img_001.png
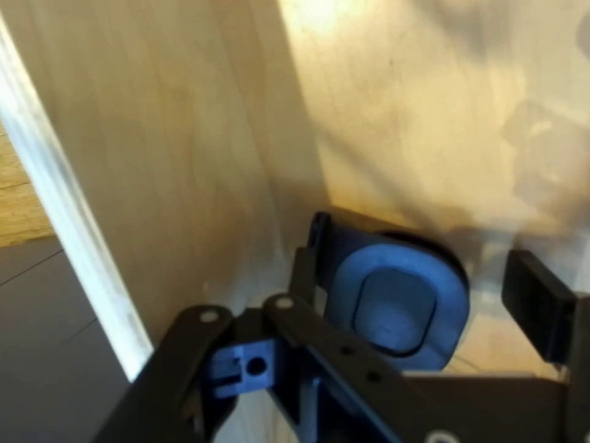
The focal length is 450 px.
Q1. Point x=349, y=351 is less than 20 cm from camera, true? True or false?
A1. true

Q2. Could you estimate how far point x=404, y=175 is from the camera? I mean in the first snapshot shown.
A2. It's roughly 16.6 cm from the lens.

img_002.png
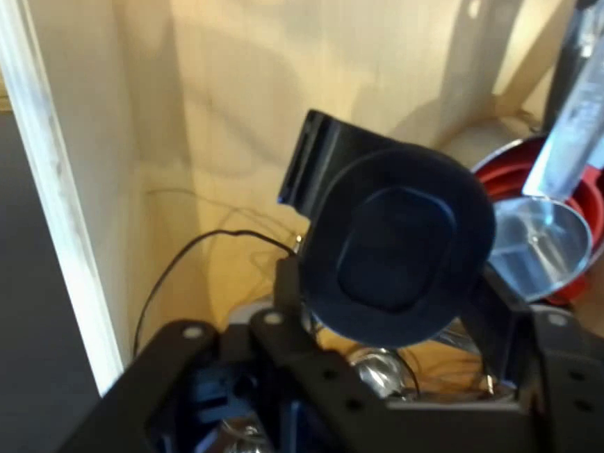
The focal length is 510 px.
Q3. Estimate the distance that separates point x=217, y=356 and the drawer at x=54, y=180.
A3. ~9.1 cm

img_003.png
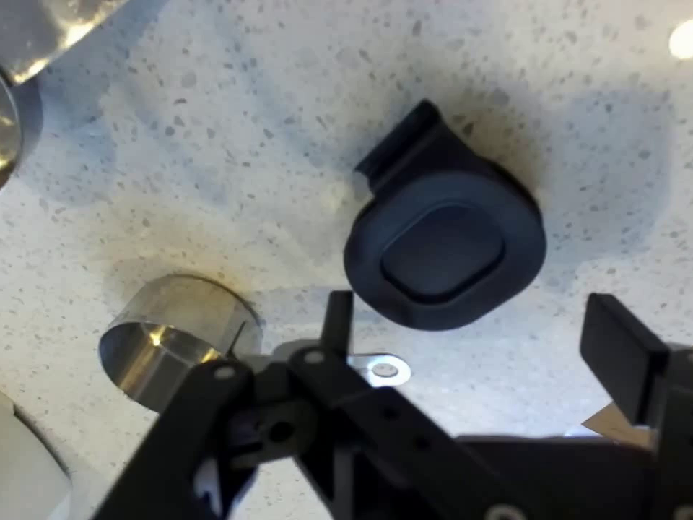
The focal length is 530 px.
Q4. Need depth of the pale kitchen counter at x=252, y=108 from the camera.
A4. I'd say 16.2 cm.

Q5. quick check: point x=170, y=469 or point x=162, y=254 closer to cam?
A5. Point x=170, y=469.

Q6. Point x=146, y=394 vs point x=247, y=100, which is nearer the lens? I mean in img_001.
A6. Closer: point x=146, y=394

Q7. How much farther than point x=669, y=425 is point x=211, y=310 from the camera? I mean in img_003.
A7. Approximately 11.1 cm.

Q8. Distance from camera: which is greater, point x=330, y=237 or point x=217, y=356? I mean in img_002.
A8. Point x=330, y=237 is the farther one.

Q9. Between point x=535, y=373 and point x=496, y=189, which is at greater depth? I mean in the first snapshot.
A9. Point x=535, y=373 sits farther back.

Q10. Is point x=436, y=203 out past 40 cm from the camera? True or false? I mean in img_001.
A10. false

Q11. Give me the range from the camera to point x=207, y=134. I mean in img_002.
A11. Somewhere near 25.0 cm.

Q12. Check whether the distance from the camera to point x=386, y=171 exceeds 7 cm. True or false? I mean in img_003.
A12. true

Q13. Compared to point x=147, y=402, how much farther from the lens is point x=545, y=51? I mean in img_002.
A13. Around 14.9 cm deeper.

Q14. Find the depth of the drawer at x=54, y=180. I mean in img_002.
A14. Somewhere near 16.4 cm.

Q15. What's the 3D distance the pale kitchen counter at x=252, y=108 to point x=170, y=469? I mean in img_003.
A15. Looks like 11.0 cm.

